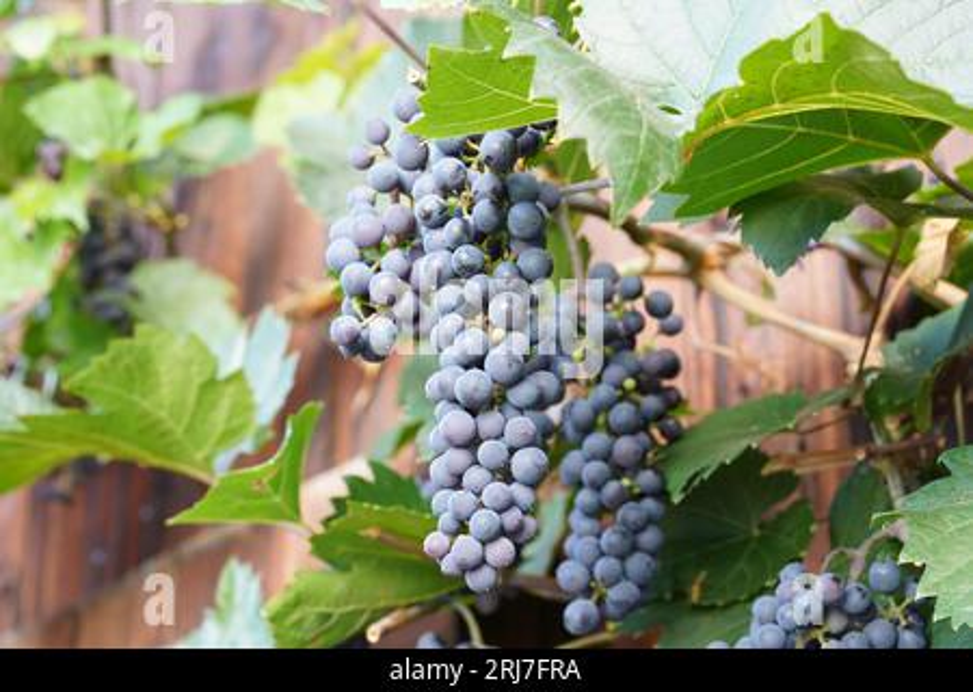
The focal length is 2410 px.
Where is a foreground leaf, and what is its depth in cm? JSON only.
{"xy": [816, 210], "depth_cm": 95.4}
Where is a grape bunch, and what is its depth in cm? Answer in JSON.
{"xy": [465, 312], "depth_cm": 90.0}
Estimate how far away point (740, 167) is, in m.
0.919
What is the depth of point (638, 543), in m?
0.988
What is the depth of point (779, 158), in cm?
92.1
